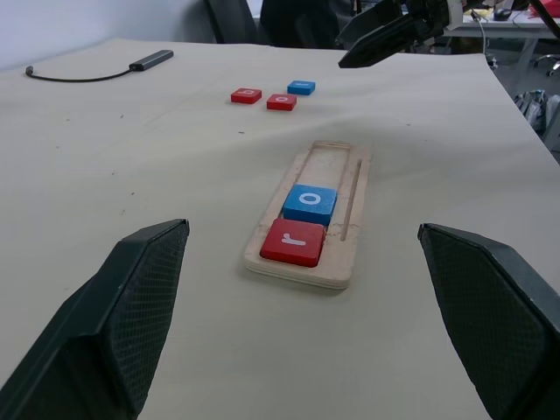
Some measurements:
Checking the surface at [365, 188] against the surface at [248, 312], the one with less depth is the surface at [248, 312].
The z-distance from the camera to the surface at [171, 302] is 87 millimetres.
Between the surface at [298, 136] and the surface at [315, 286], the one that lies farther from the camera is the surface at [298, 136].
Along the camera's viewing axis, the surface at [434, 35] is 306 millimetres out.
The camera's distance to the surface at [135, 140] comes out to 358 millimetres.
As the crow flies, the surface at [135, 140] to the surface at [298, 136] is 170 millimetres.
